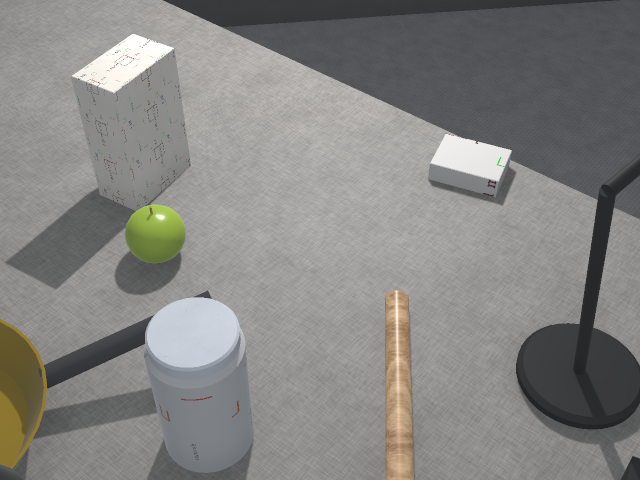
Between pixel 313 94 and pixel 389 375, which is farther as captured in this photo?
pixel 313 94

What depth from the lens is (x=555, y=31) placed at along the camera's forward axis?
307.5 cm

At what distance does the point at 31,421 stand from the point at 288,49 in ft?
7.829

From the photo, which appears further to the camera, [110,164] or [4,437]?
[110,164]

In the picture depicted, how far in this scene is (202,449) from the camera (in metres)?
0.711

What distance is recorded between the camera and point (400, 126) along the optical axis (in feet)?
3.637

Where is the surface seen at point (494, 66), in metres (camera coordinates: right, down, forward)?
(0.610, -0.607, 2.910)

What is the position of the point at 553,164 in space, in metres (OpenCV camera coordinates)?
(0.710, -0.229, 2.529)

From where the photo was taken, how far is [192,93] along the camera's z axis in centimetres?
116.2

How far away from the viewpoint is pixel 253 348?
2.772ft

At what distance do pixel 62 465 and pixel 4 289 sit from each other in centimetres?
23.9

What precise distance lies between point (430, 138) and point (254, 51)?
32.0cm

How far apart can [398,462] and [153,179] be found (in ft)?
1.511

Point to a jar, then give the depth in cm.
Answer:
(200, 383), 64.9 cm

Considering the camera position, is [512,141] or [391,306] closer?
[391,306]

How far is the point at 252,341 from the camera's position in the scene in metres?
0.851

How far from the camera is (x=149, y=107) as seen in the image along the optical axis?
3.056 feet

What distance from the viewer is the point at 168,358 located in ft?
2.115
